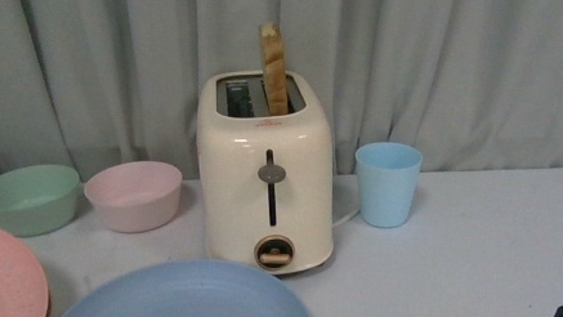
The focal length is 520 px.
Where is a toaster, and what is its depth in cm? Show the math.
Position in the image: (264, 161)
Edges: (200, 173), (332, 171)
Span in the image = sqrt((332 - 200)^2 + (173 - 171)^2) = 132 px
Real span: about 12.7 cm
Depth = focal length * real span / span in the image = 520 * 12.7 / 132 = 50.0 cm
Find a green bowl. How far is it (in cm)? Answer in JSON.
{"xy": [40, 209], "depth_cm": 60.2}
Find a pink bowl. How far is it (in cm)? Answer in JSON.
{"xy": [152, 202], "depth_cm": 60.6}
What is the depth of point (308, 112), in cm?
49.4
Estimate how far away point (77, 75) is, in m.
0.638
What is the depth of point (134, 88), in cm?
64.7
